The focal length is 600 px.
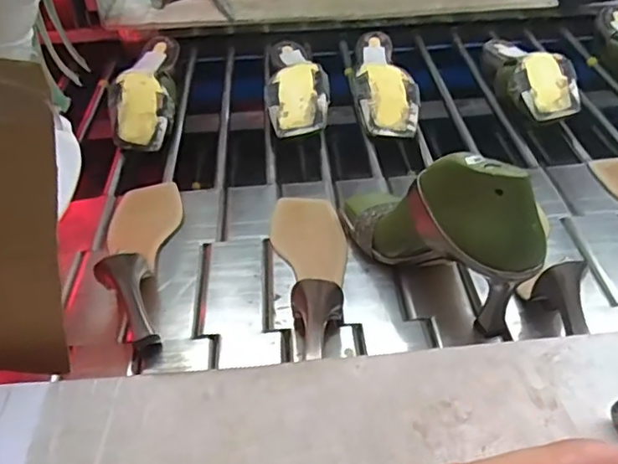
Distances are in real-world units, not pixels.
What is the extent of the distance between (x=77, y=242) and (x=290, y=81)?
33.1cm

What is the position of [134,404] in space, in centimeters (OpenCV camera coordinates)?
(-12.2, 12.0, 41.6)

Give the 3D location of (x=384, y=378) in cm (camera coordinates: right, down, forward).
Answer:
(5.4, 10.4, 42.5)

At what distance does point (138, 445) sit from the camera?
1.292 feet

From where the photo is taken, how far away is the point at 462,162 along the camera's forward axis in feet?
1.569

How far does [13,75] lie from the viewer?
14.20 inches

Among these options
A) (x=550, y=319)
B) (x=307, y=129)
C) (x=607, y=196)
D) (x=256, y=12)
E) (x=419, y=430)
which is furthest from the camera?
(x=256, y=12)

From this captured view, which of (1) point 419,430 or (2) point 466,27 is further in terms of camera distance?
(2) point 466,27

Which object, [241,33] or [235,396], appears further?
[241,33]

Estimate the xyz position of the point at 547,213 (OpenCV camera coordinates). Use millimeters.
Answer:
(261, -21, 654)

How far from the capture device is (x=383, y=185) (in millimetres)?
696

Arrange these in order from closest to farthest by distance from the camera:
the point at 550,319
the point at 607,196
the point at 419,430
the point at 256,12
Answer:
1. the point at 419,430
2. the point at 550,319
3. the point at 607,196
4. the point at 256,12

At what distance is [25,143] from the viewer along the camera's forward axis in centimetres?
37.7

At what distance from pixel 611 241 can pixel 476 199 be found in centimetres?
23.4

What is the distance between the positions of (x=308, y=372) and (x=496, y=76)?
0.608 metres

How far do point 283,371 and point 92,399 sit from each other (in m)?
0.136

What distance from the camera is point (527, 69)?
2.560ft

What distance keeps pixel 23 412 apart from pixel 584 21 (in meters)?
1.025

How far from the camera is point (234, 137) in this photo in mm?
1115

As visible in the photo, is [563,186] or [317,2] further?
[317,2]

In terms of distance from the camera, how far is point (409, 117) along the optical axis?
2.521 feet

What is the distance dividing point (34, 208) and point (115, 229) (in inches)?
9.85

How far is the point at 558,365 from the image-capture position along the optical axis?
43.6 cm
